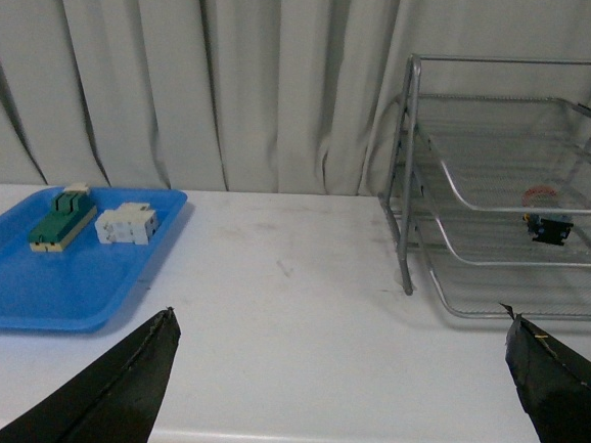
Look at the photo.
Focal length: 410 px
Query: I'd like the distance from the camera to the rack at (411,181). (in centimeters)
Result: 51.3
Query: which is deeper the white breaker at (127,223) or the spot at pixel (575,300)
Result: white breaker at (127,223)
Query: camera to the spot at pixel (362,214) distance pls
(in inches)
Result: 27.2
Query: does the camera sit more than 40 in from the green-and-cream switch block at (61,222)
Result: no
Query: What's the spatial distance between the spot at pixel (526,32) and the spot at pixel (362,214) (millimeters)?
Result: 354
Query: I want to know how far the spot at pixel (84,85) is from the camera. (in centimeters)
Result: 65.0
